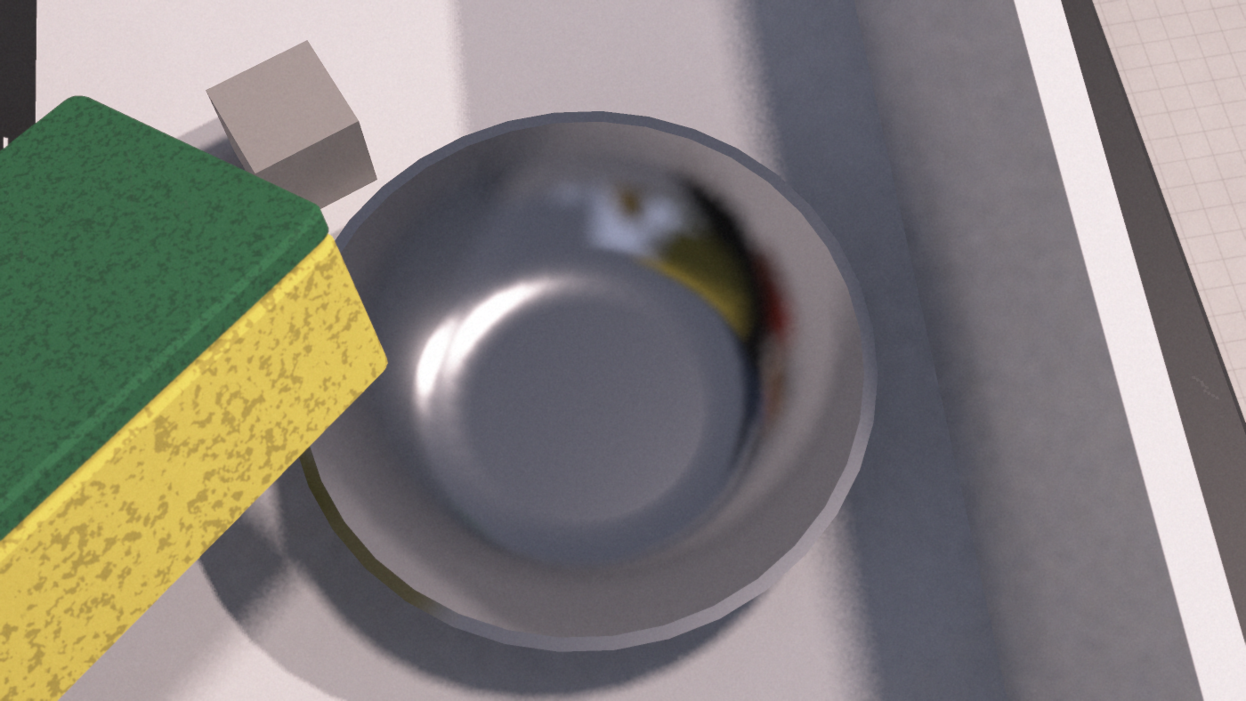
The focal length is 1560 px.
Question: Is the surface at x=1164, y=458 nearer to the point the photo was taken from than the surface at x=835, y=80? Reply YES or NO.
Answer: YES.

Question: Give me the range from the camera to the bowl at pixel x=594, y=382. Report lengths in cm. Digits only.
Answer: 37.9

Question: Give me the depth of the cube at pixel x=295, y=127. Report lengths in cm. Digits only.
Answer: 38.2

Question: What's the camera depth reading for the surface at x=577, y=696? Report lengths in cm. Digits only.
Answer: 35.2

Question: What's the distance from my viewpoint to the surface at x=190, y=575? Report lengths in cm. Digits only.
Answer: 36.5

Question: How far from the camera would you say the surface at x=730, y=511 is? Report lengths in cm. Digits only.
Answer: 36.0

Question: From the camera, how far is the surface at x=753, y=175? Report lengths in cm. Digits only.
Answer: 36.9

